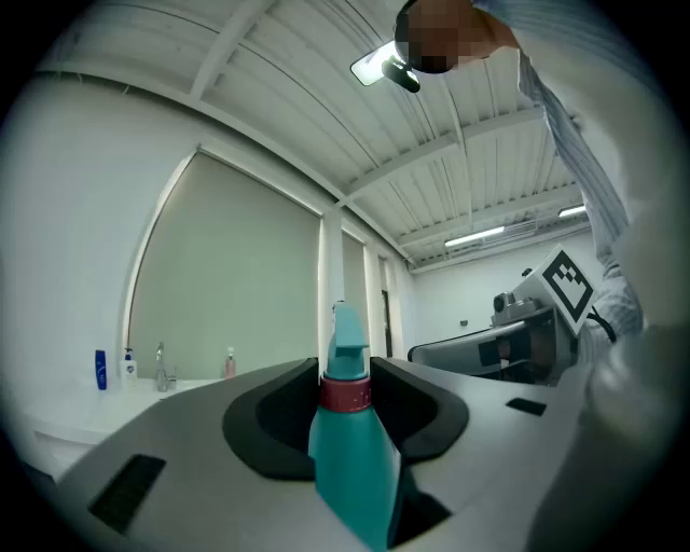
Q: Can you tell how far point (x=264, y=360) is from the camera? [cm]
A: Approx. 114 cm.
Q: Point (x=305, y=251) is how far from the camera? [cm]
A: Approx. 177 cm.
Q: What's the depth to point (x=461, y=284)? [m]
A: Approx. 3.45 m.
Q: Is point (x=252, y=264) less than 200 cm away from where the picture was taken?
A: Yes.
